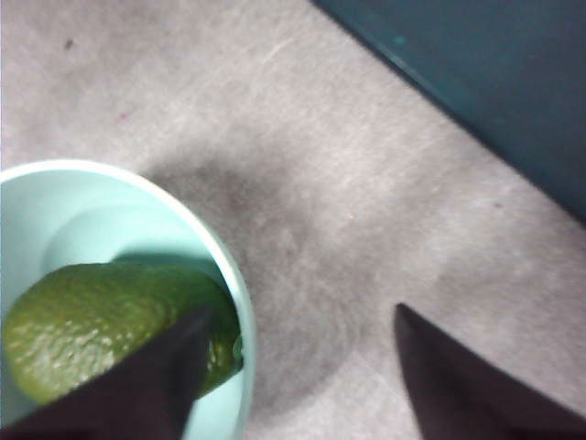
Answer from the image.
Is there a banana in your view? No, there isn't.
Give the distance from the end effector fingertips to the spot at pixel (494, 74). About 11.8 centimeters.
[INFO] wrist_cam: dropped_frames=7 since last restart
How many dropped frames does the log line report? 7 frames
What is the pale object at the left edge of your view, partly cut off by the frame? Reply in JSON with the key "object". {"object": "bowl"}
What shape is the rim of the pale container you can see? The rim is round.
